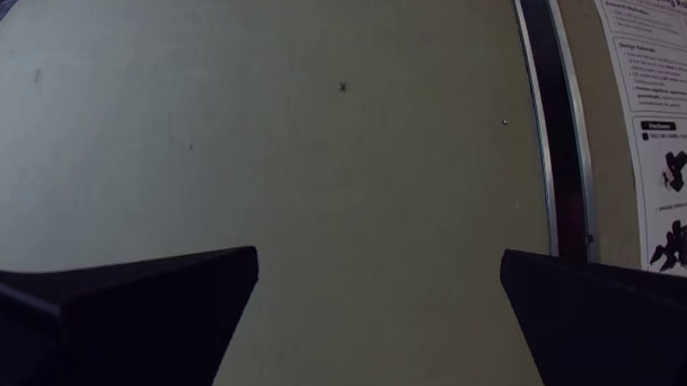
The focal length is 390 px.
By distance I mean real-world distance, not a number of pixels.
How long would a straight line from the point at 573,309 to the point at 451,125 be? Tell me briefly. Estimated: 64.4 cm.
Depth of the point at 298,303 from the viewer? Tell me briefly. Around 64.1 cm.
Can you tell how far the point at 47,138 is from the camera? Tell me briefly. 70.5 cm.
